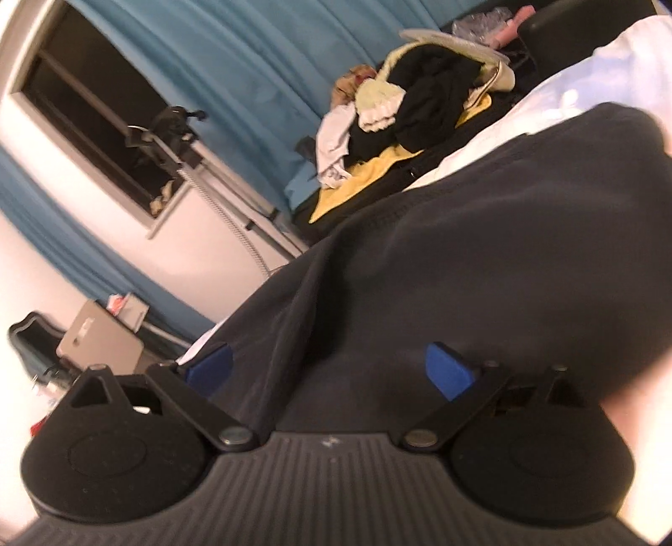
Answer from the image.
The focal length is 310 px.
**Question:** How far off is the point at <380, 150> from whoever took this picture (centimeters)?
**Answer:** 85.4 centimeters.

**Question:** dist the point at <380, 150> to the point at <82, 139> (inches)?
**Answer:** 64.3 inches.

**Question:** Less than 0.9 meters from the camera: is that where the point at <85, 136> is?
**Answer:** No.

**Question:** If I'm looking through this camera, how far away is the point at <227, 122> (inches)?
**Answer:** 44.8 inches.

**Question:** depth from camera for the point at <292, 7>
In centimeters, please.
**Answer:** 88.9 centimeters.

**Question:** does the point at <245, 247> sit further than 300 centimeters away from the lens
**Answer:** No.

